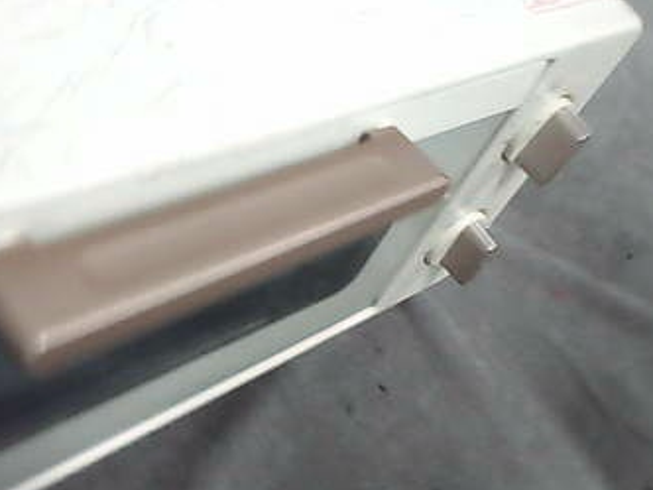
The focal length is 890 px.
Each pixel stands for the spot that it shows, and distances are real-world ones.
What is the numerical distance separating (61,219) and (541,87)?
19.8 cm

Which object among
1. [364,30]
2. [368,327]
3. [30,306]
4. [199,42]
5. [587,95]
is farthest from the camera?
[368,327]

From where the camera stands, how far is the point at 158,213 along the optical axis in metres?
0.218

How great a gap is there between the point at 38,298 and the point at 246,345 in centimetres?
18.3

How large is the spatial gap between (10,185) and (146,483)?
0.215m

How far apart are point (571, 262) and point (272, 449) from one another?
0.263m

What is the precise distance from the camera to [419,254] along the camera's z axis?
1.359 feet

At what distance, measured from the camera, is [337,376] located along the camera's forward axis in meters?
0.447

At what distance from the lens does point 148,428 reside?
14.31 inches

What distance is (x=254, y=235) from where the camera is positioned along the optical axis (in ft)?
0.732

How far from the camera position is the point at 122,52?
0.749ft

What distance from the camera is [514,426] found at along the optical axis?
469mm

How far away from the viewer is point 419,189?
25.7cm

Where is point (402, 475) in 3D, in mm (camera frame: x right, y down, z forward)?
(36, 111, 424)

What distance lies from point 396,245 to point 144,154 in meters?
0.189

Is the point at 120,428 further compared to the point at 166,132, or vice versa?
the point at 120,428

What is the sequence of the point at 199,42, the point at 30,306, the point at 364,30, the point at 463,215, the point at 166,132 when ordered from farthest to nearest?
the point at 463,215, the point at 364,30, the point at 199,42, the point at 166,132, the point at 30,306

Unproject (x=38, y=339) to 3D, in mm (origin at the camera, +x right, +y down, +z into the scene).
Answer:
(-58, 19, 186)

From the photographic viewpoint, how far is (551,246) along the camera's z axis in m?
0.577

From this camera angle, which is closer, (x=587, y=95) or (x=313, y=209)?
(x=313, y=209)

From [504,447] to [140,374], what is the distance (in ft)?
0.698

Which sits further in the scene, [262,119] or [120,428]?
[120,428]

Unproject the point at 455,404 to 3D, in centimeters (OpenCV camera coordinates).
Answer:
(6.8, 8.4, 46.3)
